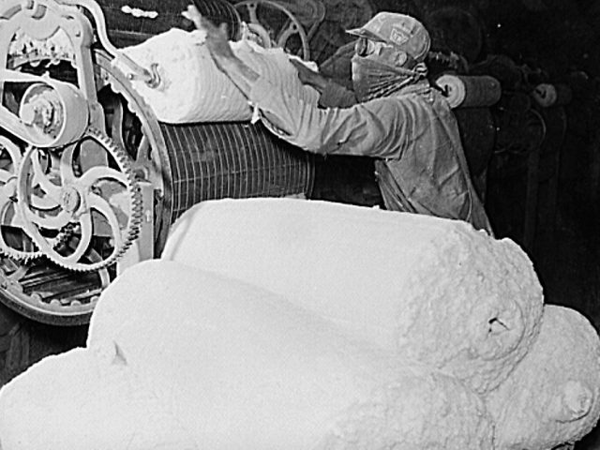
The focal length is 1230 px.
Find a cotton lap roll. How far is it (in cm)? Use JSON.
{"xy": [379, 277], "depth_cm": 308.7}
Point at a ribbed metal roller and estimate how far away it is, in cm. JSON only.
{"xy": [232, 164], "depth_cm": 385.5}
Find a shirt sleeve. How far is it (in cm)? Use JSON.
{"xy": [333, 124], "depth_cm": 358.3}
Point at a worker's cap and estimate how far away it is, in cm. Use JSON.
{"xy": [397, 33], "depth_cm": 384.4}
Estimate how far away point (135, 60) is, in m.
3.715
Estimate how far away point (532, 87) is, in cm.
492.7
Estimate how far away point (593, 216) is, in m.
4.835
